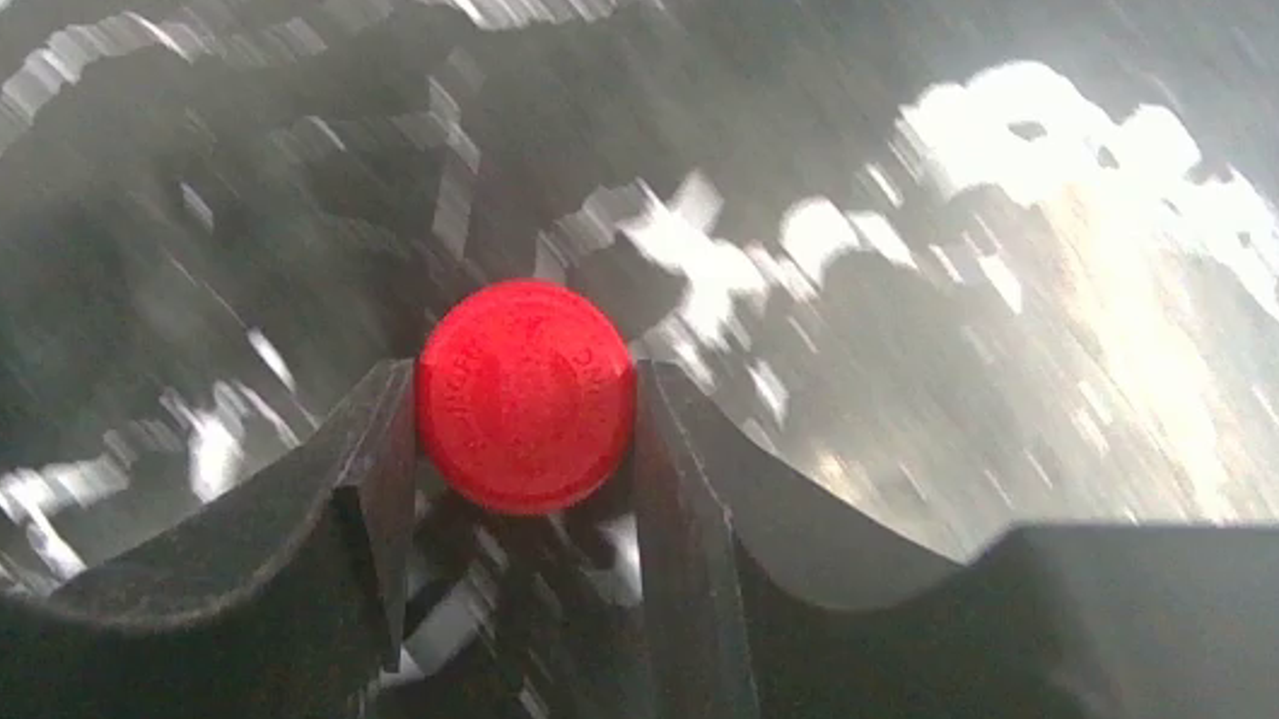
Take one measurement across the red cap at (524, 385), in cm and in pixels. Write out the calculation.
Actual size ≈ 3.1 cm
Endpoints: (524, 281), (524, 512)
Size in pixels = 512 - 281 = 231 px
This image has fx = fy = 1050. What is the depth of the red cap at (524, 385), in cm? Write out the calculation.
Distance = focal length · actual size / size in pixels = 1050 · 3.1 / 231 = 14.1 cm
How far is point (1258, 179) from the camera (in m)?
0.16
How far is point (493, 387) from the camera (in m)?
0.14
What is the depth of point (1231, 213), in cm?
15.6
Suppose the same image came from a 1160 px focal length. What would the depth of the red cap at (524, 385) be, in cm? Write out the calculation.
Distance = focal length · actual size / size in pixels = 1160 · 3.1 / 231 = 15.6 cm
